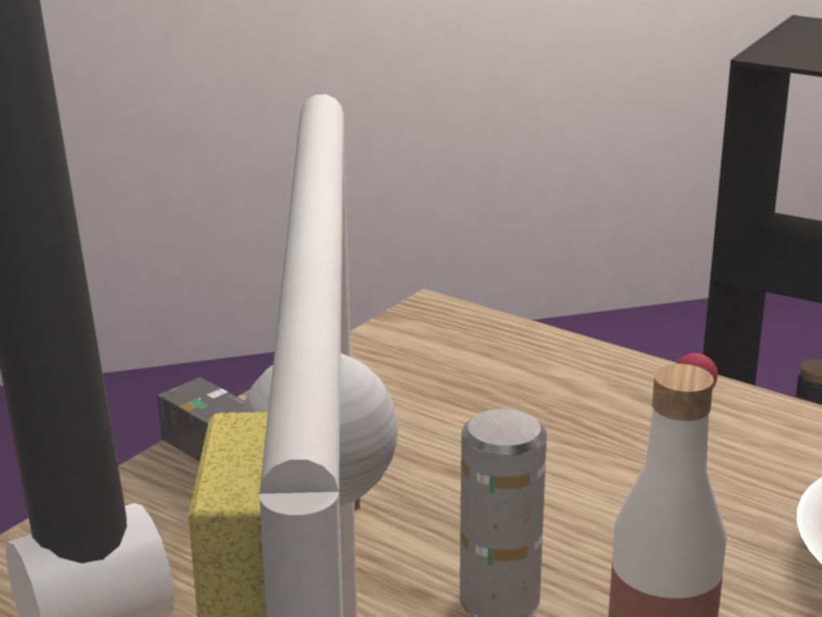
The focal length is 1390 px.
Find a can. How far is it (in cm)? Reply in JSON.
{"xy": [502, 513], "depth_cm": 85.7}
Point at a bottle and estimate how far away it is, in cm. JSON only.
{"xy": [671, 510], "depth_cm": 72.4}
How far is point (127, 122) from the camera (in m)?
2.89
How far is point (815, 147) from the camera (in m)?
3.35
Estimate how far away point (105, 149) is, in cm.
290.1
